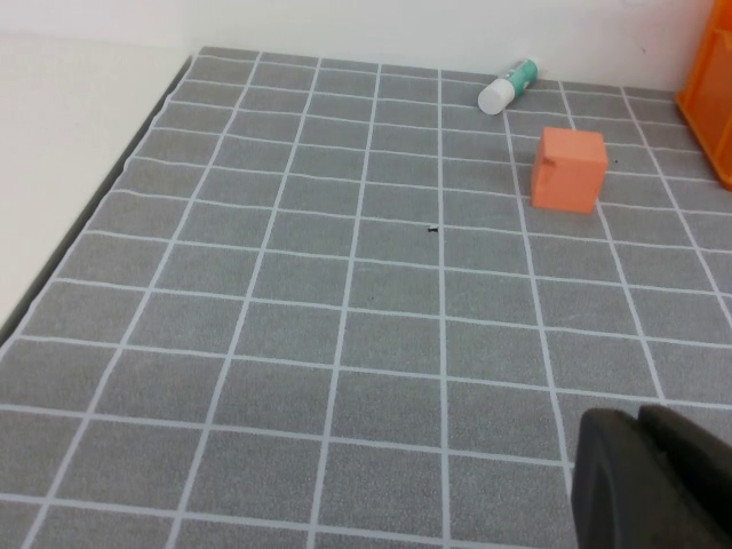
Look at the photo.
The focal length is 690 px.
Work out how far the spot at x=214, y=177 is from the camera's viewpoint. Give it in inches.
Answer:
About 17.6 in
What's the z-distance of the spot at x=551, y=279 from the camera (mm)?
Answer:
About 384 mm
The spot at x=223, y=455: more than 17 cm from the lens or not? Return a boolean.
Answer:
True
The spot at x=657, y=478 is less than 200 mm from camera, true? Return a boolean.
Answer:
True
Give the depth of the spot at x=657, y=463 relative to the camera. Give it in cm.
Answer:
About 9.1 cm
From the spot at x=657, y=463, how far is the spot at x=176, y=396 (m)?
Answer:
About 0.250 m
